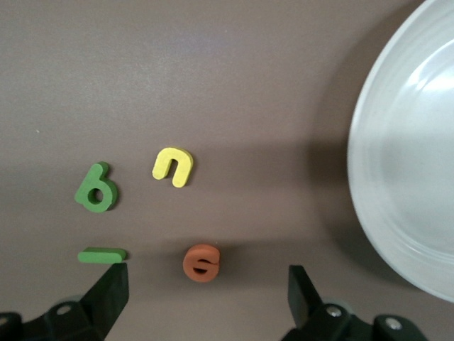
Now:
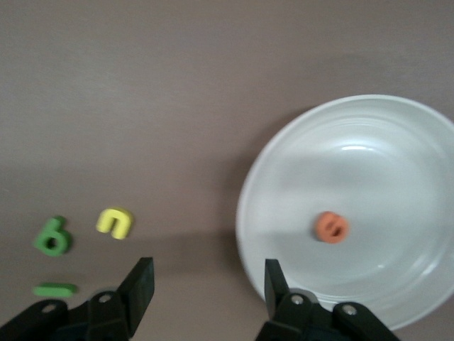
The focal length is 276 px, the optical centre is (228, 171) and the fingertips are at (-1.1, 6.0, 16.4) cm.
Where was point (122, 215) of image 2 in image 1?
[182, 155]
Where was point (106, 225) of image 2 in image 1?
[162, 169]
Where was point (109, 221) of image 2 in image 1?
[166, 163]
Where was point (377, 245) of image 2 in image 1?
out of view
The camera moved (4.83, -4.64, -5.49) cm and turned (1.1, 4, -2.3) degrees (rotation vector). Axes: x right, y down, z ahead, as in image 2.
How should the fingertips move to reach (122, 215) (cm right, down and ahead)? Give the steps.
In image 1: (182, 155)
Lens distortion: small
With the camera's turn undone = (182, 155) rotated by (-1.1, -4, 2.3) degrees = (163, 158)
Parallax in y = 158 − 215 = -57 px
Pixels from centre = 158 − 171 = -13 px
Depth = (focal length × move down − pixels from centre × move ahead) / parallax = (276 × (-4.64) − (-13) × (-5.49)) / (-57) = (-1280.64 − 71.37) / (-57) = -1352.01 / (-57) = 23.7 cm
Right of the camera = (x − centre x) × depth / focal length = (122 − 228) × 23.7 / 276 = -9.1 cm
Down from the camera = (y − centre y) × depth / focal length = (215 − 171) × 23.7 / 276 = 3.8 cm
From the fingertips = (right, down, depth) − fingertips = (-9.1, 3.8, 23.7) − (-1.1, 6.0, 16.4) = (-8.0, -2.2, 7.3) cm
Would closing now pinch that exact spot? no
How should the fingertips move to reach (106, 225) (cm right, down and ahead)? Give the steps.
In image 1: (162, 169)
Lens distortion: small
With the camera's turn undone = (162, 169) rotated by (-1.1, -4, 2.3) degrees = (141, 171)
Parallax in y = 171 − 225 = -54 px
Pixels from centre = 171 − 171 = 0 px
Depth = (focal length × move down − pixels from centre × move ahead) / parallax = (276 × (-4.64) − 0 × (-5.49)) / (-54) = (-1280.64 − 0) / (-54) = -1280.64 / (-54) = 23.7 cm
Right of the camera = (x − centre x) × depth / focal length = (106 − 228) × 23.7 / 276 = -10.5 cm
Down from the camera = (y − centre y) × depth / focal length = (225 − 171) × 23.7 / 276 = 4.6 cm
From the fingertips = (right, down, depth) − fingertips = (-10.5, 4.6, 23.7) − (-1.1, 6.0, 16.4) = (-9.4, -1.4, 7.3) cm
Would closing now pinch that exact spot? no
